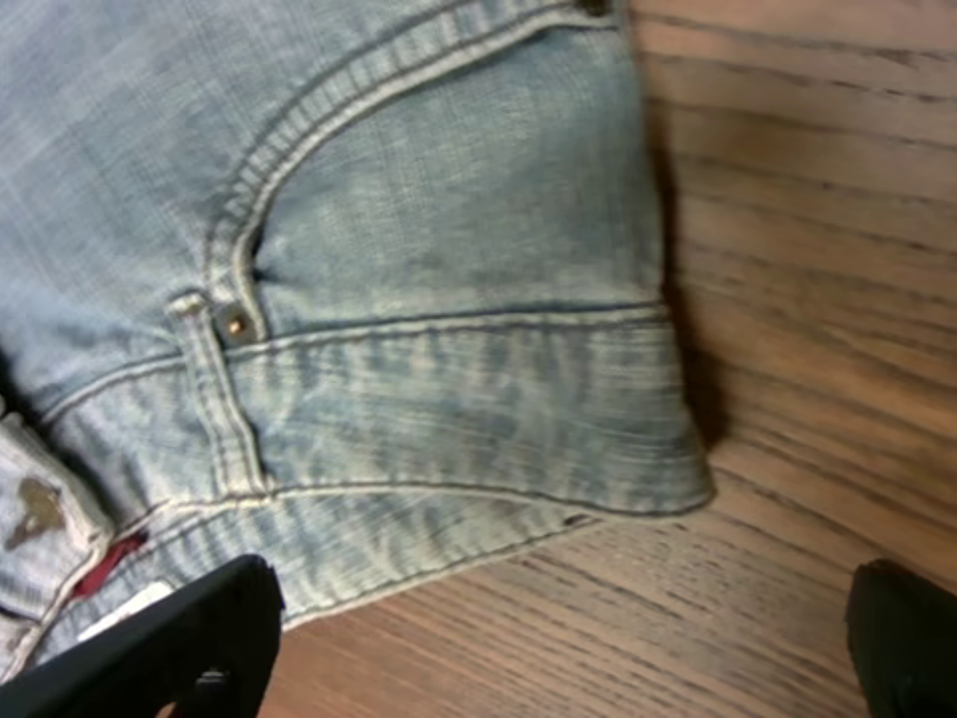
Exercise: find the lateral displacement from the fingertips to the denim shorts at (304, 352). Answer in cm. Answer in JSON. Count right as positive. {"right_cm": -5.9}
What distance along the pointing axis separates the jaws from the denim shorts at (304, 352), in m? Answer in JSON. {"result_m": 0.062}
